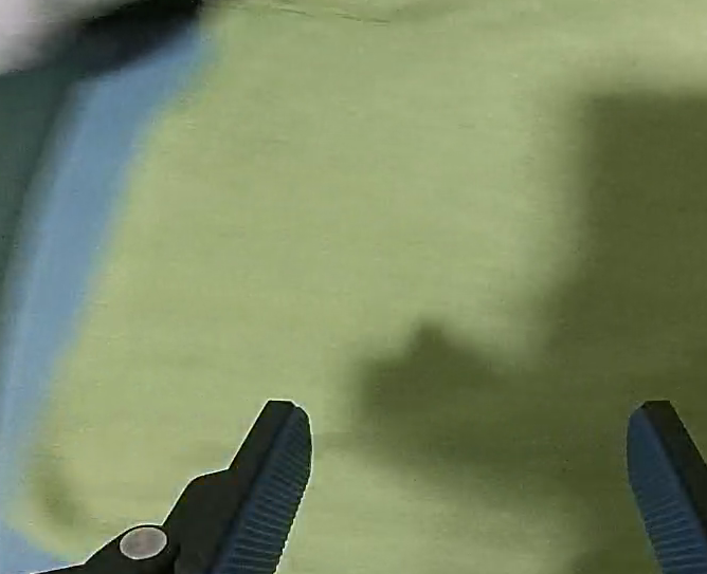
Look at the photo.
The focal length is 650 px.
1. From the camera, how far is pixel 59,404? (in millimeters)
The depth is 247 millimeters.
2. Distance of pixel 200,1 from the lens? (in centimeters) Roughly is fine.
I'd say 31 centimeters.
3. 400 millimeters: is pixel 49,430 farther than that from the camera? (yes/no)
No.
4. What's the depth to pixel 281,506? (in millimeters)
About 107 millimeters.
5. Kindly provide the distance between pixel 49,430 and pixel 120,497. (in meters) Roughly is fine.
The distance is about 0.05 meters.
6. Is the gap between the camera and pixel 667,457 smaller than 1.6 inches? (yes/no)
No.
